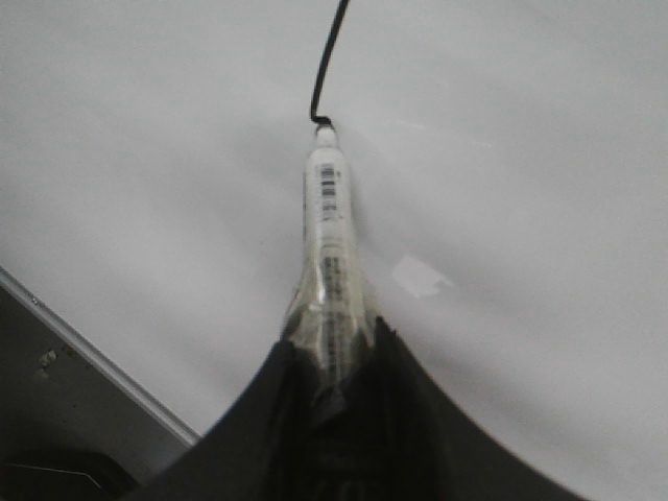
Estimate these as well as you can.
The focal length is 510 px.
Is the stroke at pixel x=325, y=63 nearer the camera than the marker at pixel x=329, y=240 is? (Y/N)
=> N
